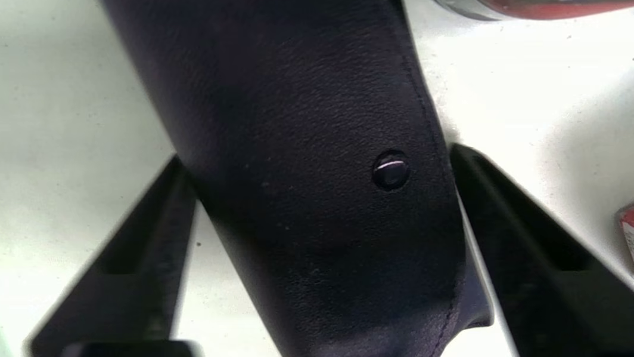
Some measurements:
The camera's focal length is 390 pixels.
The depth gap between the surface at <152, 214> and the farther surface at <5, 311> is 5.7 cm.
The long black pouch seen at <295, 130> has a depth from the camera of 8.6 cm.
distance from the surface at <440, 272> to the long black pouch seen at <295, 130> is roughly 5.6 cm
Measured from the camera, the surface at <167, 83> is 8.1 cm away.
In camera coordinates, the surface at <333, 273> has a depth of 9.8 cm.
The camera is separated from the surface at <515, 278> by 8.8 cm.
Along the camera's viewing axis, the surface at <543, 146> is 12.8 cm out.
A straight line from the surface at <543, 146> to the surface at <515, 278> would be 6.0 cm long.
